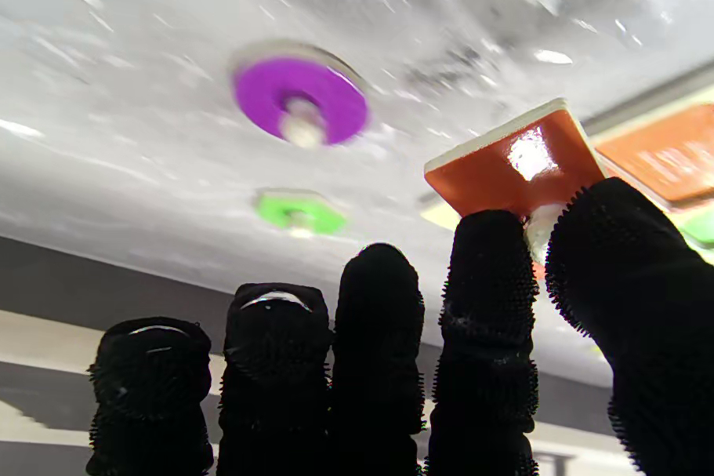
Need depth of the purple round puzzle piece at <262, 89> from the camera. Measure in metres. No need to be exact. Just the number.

0.13

